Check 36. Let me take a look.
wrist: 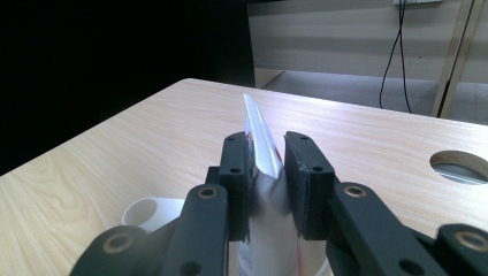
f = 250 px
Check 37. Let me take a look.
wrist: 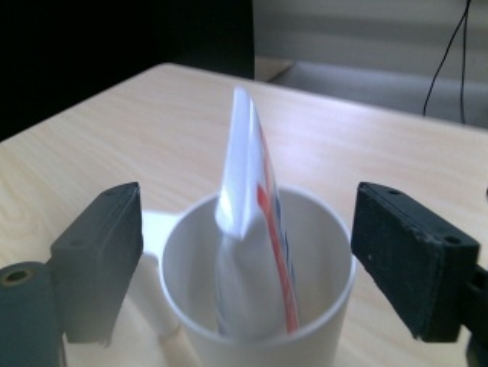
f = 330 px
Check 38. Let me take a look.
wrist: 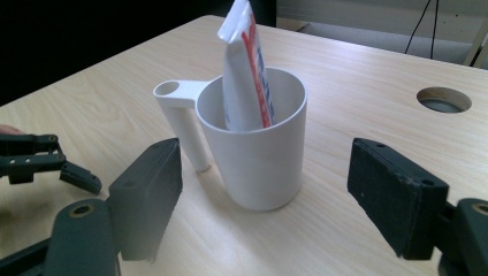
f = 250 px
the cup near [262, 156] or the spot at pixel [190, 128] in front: the cup near [262, 156]
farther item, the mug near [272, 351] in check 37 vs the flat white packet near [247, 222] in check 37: the mug
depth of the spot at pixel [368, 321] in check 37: 204 mm
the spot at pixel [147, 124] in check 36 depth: 456 mm
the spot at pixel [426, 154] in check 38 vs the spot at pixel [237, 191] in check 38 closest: the spot at pixel [237, 191] in check 38
